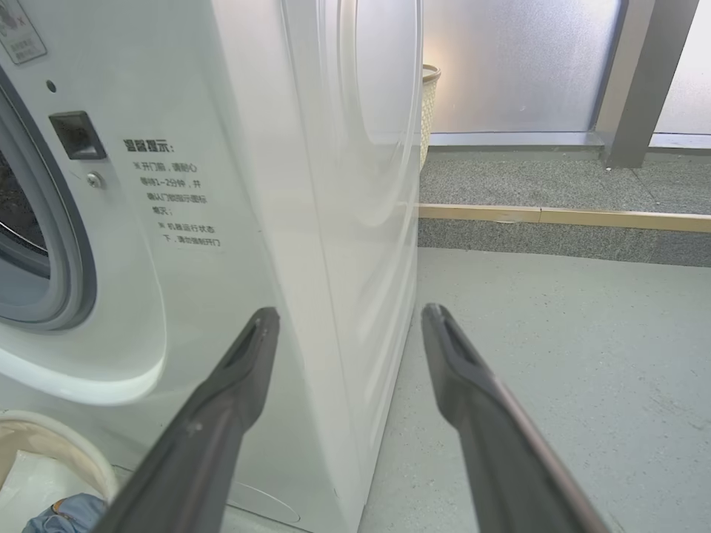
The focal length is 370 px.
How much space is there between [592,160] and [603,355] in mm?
582

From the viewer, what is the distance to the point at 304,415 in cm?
24.4

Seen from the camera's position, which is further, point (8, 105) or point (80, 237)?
point (80, 237)

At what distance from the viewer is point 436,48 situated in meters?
0.97

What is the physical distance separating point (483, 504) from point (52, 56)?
0.719 feet

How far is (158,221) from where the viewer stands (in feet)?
0.54

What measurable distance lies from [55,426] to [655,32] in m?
1.22

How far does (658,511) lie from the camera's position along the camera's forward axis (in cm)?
44.2

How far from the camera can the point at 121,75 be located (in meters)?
0.13

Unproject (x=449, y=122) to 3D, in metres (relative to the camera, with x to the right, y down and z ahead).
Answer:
(0.279, -0.428, 1.082)

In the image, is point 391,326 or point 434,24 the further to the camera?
point 434,24

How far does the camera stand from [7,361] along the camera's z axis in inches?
14.94

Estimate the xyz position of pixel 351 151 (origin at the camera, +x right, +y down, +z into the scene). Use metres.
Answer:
(-0.003, -0.077, 0.245)

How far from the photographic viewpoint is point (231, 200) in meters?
0.15

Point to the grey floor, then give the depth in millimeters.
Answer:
(618,370), 613 millimeters

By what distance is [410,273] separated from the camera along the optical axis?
636 mm

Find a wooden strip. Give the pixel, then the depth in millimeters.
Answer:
(618, 218), 783 millimeters

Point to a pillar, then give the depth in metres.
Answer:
[640, 74], 0.804 metres

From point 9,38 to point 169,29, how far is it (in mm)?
101

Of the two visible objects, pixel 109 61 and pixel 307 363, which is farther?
pixel 307 363

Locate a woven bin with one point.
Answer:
(429, 112)
